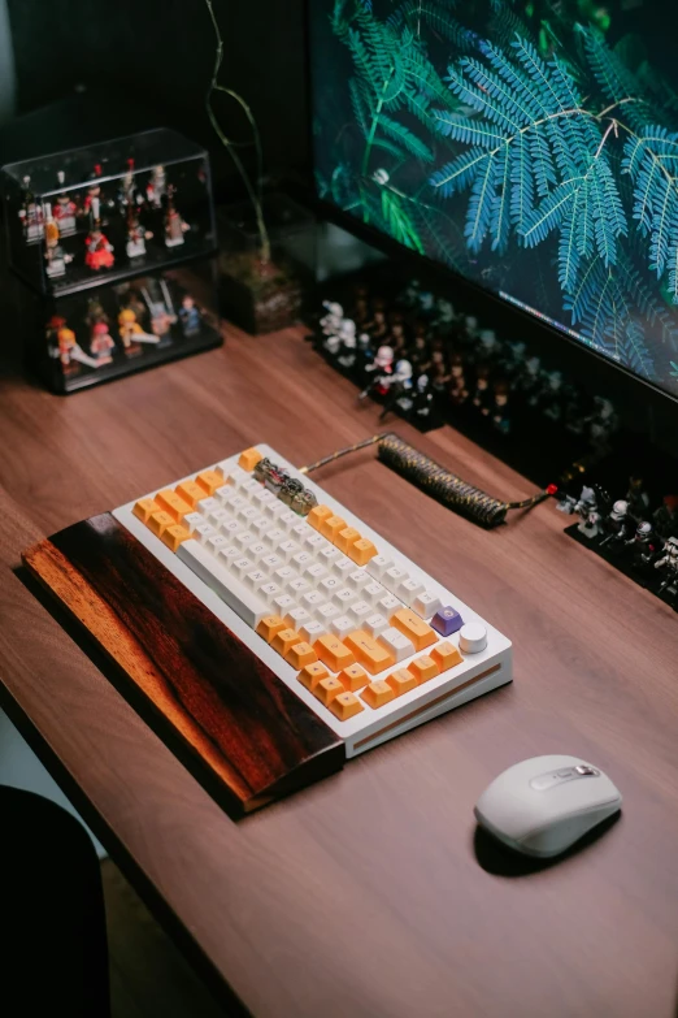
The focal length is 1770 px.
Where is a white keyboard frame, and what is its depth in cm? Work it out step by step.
Pixel: (369, 720)
Opposite edges: (124, 506), (466, 701)
Size in pixels = sqrt((466 - 124)^2 + (701 - 506)^2) = 394 px
True size: about 29.3 cm
Distance = focal length * true size / size in pixels = 1770 * 29.3 / 394 = 131.6 cm
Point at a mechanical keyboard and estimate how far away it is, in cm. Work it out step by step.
Pixel: (318, 597)
Opposite edges: (163, 488), (470, 698)
Size in pixels = sqrt((470 - 163)^2 + (698 - 488)^2) = 372 px
True size: about 28.8 cm
Distance = focal length * true size / size in pixels = 1770 * 28.8 / 372 = 137.0 cm
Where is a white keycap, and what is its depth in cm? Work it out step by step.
Pixel: (222, 583)
Opposite edges: (181, 544), (261, 618)
Size in pixels = sqrt((261 - 181)^2 + (618 - 544)^2) = 109 px
True size: about 8.6 cm
Distance = focal length * true size / size in pixels = 1770 * 8.6 / 109 = 139.7 cm
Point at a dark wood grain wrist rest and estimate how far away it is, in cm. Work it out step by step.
Pixel: (186, 667)
Opposite edges: (56, 535), (300, 784)
Size in pixels = sqrt((300 - 56)^2 + (784 - 535)^2) = 349 px
True size: about 26.1 cm
Distance = focal length * true size / size in pixels = 1770 * 26.1 / 349 = 132.4 cm
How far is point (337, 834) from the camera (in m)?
1.228
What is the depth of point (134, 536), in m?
1.449
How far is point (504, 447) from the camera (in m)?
1.590
